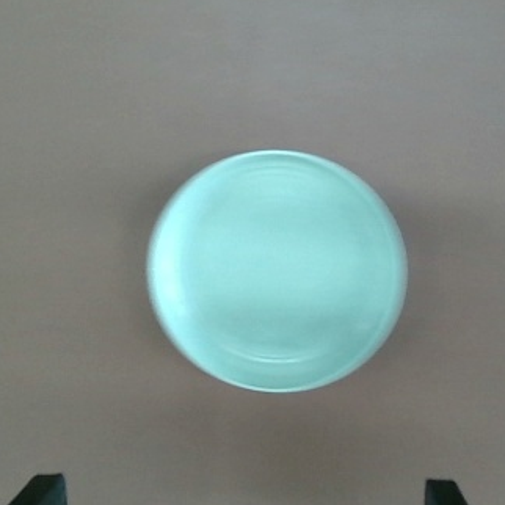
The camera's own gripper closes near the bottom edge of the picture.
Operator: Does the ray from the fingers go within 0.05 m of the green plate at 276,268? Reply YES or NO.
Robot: YES
